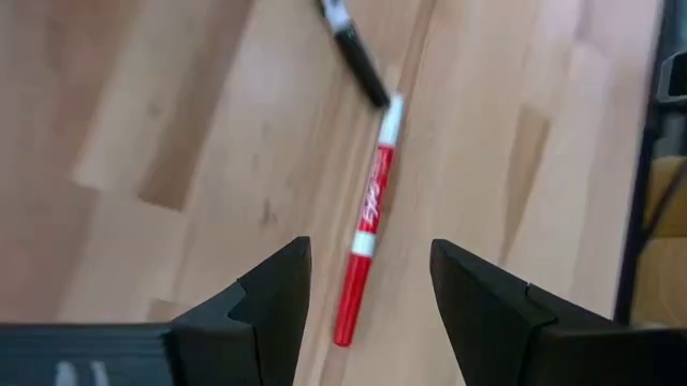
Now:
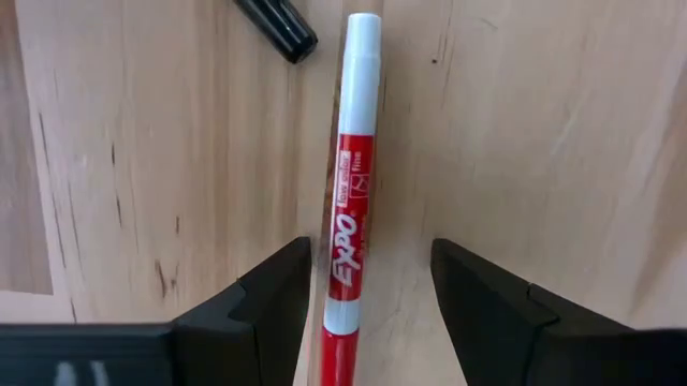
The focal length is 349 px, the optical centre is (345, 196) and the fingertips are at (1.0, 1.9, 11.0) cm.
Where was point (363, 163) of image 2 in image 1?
[387, 158]
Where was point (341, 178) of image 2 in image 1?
[375, 162]
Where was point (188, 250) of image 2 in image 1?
[290, 196]
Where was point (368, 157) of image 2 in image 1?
[390, 156]
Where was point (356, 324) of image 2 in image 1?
[372, 253]
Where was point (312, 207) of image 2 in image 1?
[365, 177]
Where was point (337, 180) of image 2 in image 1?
[374, 163]
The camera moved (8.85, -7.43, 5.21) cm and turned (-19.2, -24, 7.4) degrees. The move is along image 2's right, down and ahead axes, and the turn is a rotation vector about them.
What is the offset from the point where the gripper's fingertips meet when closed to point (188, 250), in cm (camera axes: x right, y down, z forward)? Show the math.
Same point in image 1: (290, 196)
Lens distortion: small
Corrected for the turn = (290, 196) rotated by (19.2, 24, -7.4) degrees = (433, 69)
Parallax in x = 433 − 188 = 245 px
Pixels from centre = 433 − 345 = 88 px
Depth = (focal length × move right − pixels from centre × move ahead) ÷ parallax = (349 × 8.85 − 88 × 5.21) ÷ 245 = (3088.65 − 458.48) ÷ 245 = 2630.17 ÷ 245 = 10.7 cm
Right of the camera = (x − centre x) × depth ÷ focal length = (188 − 345) × 10.7 ÷ 349 = -4.8 cm
Down from the camera = (y − centre y) × depth ÷ focal length = (250 − 196) × 10.7 ÷ 349 = 1.7 cm
From the fingertips = (right, down, depth) − fingertips = (-4.8, 1.7, 10.7) − (1.0, 1.9, 11.0) = (-5.8, -0.2, -0.3) cm
Between the fingers? no
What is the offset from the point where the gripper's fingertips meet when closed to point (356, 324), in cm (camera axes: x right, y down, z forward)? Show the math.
Same point in image 1: (372, 253)
Lens distortion: small
Corrected for the turn = (372, 253) rotated by (19.2, 24, -7.4) degrees = (536, 118)
Parallax in y = 118 − 324 = -206 px
Pixels from centre = 118 − 196 = -78 px
Depth = (focal length × move down − pixels from centre × move ahead) ÷ parallax = (349 × (-7.43) − (-78) × 5.21) ÷ (-206) = (-2593.07 − (-406.38)) ÷ (-206) = -2186.69 ÷ (-206) = 10.6 cm
Right of the camera = (x − centre x) × depth ÷ focal length = (356 − 345) × 10.6 ÷ 349 = 0.3 cm
Down from the camera = (y − centre y) × depth ÷ focal length = (324 − 196) × 10.6 ÷ 349 = 3.9 cm
From the fingertips = (right, down, depth) − fingertips = (0.3, 3.9, 10.6) − (1.0, 1.9, 11.0) = (-0.7, 2.0, -0.4) cm
Between the fingers? maybe
